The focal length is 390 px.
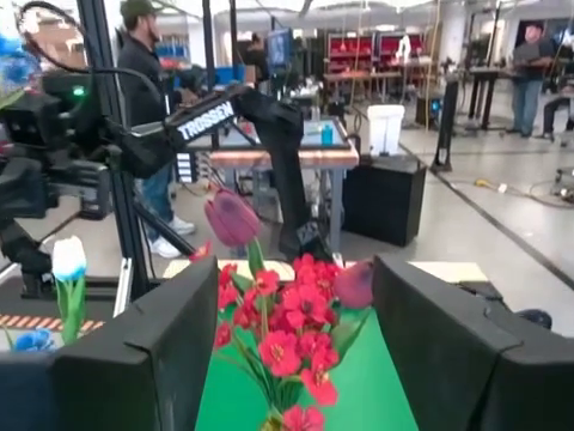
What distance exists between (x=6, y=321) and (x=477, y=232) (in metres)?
3.27

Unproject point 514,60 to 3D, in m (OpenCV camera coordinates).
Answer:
(2.628, -1.797, 4.683)

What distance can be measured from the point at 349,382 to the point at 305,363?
35.3 centimetres

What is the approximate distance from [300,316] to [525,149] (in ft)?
19.18

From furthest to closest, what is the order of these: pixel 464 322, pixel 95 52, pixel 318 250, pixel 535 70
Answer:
pixel 535 70 → pixel 318 250 → pixel 95 52 → pixel 464 322

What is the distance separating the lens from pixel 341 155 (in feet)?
6.73

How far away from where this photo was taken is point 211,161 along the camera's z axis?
206.1 centimetres

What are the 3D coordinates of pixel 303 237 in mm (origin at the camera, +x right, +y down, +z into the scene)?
(28, 41, 728)

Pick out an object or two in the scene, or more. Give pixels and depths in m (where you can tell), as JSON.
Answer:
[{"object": "white bud", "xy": [68, 259]}, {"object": "red flowers", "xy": [285, 323], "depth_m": 0.311}]

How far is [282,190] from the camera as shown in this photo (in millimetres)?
687

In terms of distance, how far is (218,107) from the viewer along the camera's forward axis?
54.5 cm

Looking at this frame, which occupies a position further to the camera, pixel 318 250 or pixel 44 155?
pixel 318 250

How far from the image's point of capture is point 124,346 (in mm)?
58

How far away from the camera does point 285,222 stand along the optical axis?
0.72 meters

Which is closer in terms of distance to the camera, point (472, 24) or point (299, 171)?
point (299, 171)

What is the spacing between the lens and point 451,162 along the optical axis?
15.603 feet

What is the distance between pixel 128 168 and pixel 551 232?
3460 millimetres

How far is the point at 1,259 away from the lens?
267.8cm
